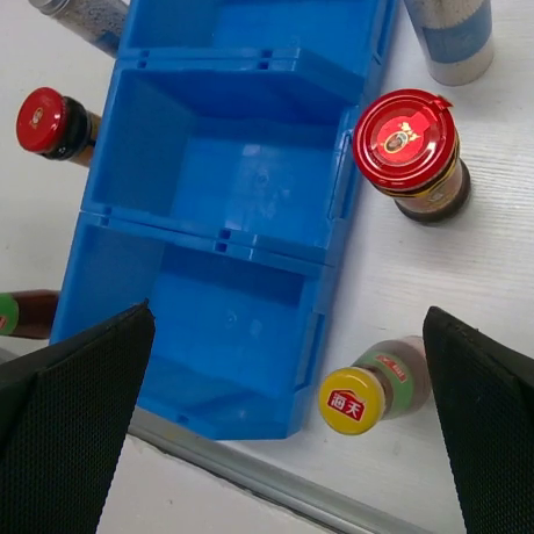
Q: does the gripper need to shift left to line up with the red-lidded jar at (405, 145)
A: No
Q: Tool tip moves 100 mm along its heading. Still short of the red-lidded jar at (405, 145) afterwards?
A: Yes
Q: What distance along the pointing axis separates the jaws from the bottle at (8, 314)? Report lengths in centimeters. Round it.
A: 15 cm more.
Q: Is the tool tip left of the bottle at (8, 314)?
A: No
